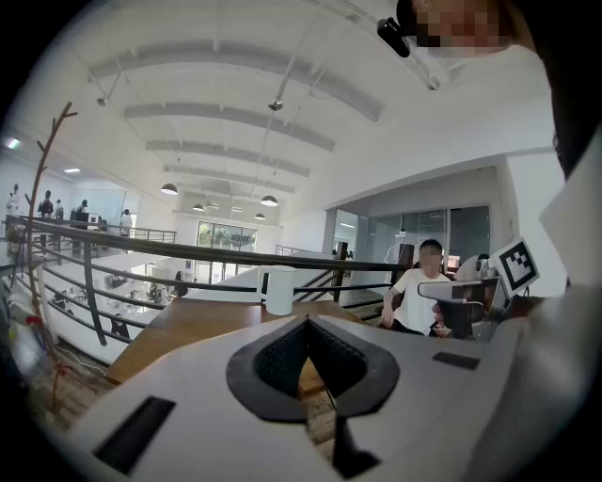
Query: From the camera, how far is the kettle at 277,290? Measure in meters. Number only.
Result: 0.690
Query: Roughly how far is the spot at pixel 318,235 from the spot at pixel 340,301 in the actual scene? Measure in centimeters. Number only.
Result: 200.2
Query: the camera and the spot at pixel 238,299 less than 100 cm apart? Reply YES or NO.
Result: NO.
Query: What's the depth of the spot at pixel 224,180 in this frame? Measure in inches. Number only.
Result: 208.1
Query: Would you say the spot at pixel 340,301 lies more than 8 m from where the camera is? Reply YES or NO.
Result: NO.
